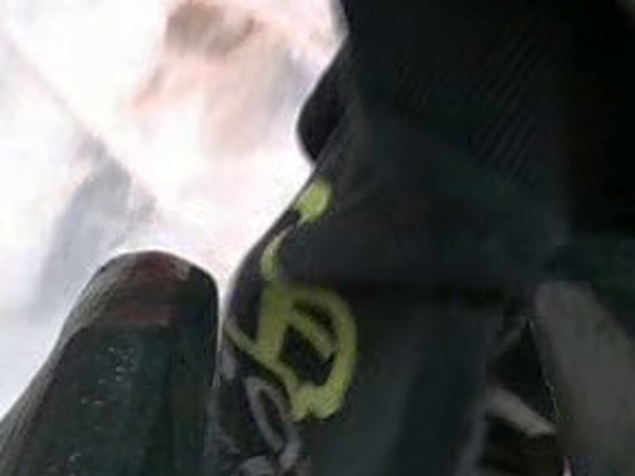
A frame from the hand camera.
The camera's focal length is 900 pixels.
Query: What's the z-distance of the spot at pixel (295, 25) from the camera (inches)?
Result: 46.3 in
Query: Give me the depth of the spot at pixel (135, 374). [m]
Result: 0.069 m
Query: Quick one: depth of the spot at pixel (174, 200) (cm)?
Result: 99.6 cm
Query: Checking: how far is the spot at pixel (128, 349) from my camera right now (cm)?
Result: 7.2 cm
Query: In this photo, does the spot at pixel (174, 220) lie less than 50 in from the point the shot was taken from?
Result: yes
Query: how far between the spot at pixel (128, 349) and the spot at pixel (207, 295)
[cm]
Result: 1.9 cm
